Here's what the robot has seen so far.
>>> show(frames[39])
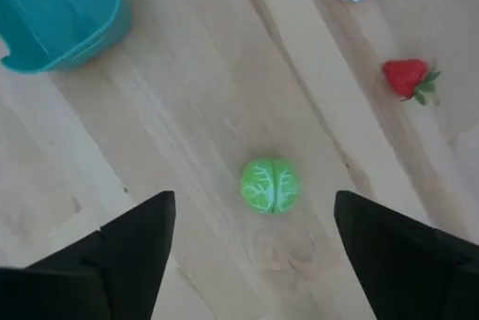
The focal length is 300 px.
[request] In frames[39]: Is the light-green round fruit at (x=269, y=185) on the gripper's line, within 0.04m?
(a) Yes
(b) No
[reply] b
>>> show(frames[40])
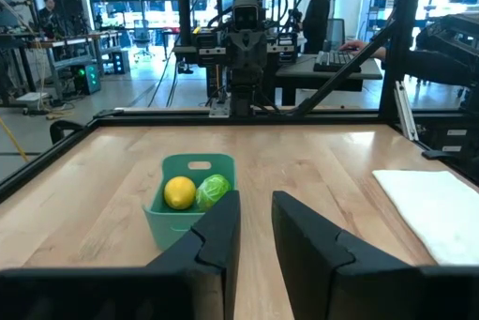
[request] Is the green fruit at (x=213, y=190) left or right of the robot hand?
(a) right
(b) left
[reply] b
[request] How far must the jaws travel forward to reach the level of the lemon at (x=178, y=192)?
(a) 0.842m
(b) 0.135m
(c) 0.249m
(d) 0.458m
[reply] c
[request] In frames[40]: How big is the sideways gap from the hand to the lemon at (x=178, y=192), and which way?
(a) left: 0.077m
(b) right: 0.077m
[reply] a
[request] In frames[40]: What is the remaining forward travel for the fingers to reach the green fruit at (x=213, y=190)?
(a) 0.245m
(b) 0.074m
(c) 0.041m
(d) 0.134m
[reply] a
